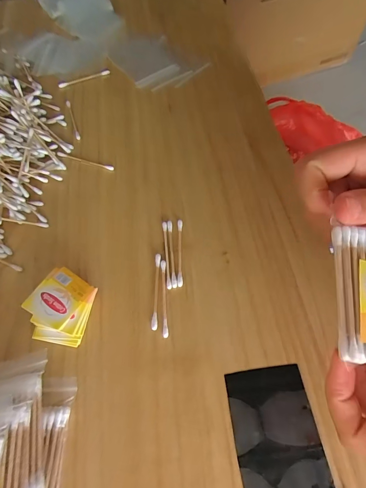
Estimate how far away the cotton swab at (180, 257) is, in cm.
30.9
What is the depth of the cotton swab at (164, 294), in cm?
28.6
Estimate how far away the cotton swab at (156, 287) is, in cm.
29.0
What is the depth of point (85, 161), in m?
0.369
